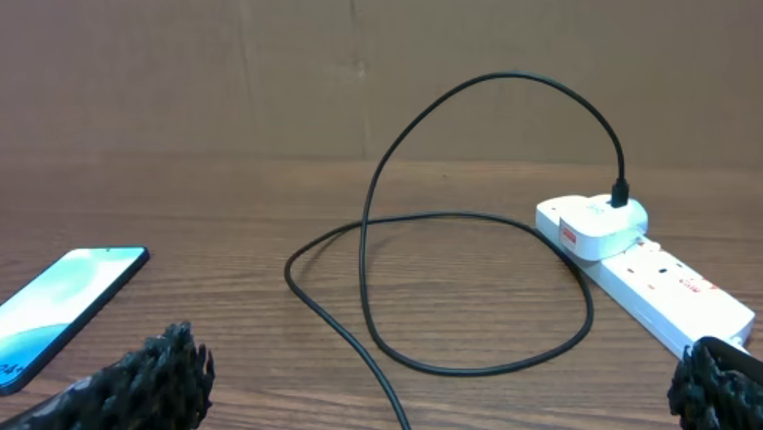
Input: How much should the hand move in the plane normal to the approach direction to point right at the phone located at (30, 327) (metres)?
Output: left: 0.31 m; down: 0.17 m
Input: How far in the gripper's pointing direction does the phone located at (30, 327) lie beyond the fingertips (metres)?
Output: ~0.21 m
